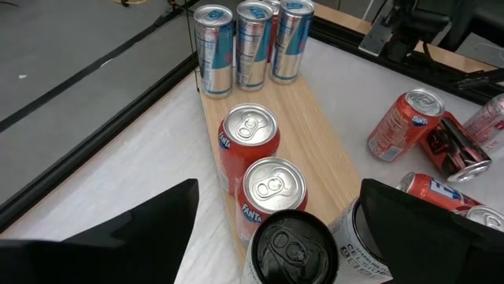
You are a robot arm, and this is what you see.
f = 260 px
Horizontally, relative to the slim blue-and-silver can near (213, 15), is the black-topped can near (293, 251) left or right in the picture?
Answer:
right
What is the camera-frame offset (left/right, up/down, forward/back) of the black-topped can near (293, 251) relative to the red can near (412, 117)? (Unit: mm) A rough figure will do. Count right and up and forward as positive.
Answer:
(-199, -103, -201)
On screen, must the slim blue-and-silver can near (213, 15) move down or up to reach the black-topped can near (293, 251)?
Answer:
down
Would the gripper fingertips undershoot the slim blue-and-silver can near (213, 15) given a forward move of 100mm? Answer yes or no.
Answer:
Yes
